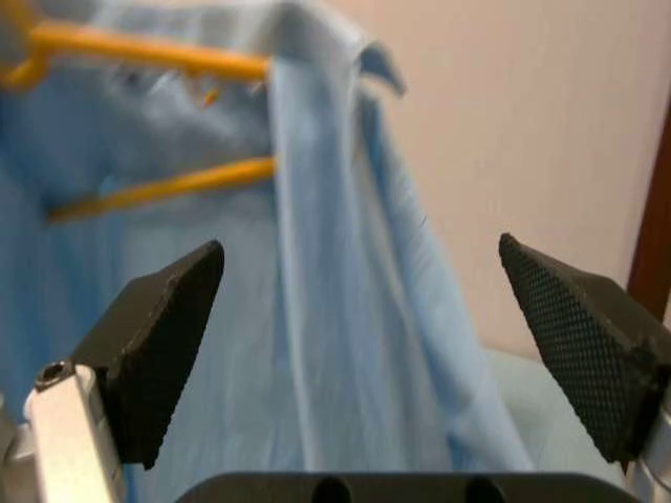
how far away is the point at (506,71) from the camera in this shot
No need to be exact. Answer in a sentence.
I'd estimate 57 cm.
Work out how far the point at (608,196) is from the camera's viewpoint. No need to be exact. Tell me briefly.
Roughly 56 cm.
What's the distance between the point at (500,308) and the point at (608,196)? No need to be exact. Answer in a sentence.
I'd say 22 cm.
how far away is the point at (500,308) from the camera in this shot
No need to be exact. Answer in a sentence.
That's 64 cm.
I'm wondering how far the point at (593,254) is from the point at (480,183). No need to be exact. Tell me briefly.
About 21 cm apart.
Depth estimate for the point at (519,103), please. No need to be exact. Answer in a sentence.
I'd say 57 cm.
